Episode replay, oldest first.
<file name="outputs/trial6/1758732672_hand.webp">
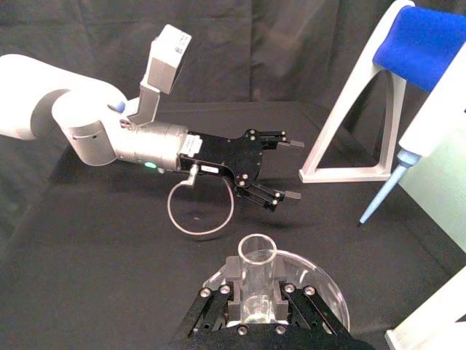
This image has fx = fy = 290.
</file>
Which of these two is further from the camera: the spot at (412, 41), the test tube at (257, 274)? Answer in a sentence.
My answer is the spot at (412, 41).

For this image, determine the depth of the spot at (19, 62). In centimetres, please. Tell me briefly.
Approximately 35 cm.

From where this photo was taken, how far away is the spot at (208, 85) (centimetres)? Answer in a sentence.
That's 74 cm.

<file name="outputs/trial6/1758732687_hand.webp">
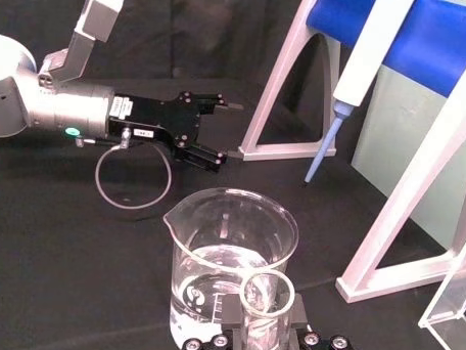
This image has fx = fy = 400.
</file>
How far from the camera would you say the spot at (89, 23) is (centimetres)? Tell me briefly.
About 33 cm from the camera.

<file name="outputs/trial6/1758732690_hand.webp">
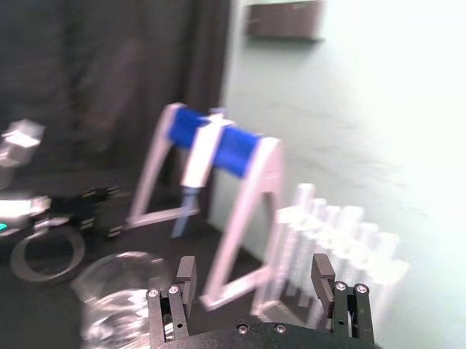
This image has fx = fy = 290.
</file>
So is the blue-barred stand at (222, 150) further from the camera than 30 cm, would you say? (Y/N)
Y

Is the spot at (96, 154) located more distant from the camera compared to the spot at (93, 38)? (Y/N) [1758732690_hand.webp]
Y

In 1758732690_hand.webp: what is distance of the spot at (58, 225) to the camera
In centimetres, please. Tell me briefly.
Depth: 44 cm.

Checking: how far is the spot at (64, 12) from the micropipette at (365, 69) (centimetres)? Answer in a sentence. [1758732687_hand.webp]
It's about 60 cm.

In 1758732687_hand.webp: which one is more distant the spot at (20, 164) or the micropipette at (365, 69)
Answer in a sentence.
The more distant is the spot at (20, 164).

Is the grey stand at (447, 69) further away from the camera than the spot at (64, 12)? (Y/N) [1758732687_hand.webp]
N

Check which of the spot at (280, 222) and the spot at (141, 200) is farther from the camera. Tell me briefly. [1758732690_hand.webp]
Probably the spot at (141, 200).

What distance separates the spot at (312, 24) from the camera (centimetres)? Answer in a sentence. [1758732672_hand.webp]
It's 66 cm away.

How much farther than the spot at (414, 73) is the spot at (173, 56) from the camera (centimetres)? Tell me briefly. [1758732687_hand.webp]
About 49 cm.

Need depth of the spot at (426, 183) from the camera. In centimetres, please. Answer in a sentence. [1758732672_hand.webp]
It's about 79 cm away.

